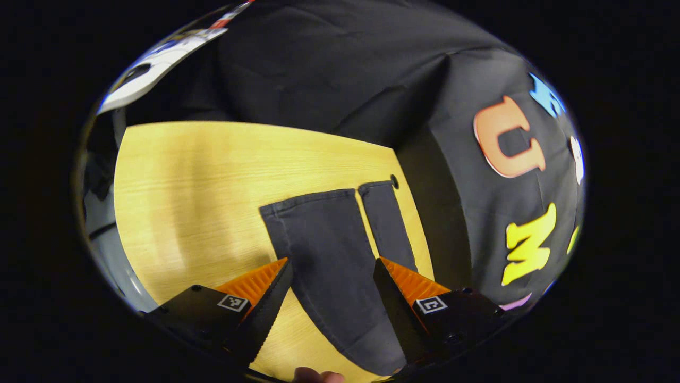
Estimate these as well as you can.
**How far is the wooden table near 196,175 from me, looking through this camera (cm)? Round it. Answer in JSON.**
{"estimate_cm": 14}

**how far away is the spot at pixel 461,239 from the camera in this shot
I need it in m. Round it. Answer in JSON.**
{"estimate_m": 0.49}

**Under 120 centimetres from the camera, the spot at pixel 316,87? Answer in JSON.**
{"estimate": true}

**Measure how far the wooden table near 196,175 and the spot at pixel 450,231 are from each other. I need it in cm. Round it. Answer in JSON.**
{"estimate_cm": 71}

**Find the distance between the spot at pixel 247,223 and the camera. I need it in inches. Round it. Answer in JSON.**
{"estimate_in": 7}

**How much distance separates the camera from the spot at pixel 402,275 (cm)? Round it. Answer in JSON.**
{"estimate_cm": 11}

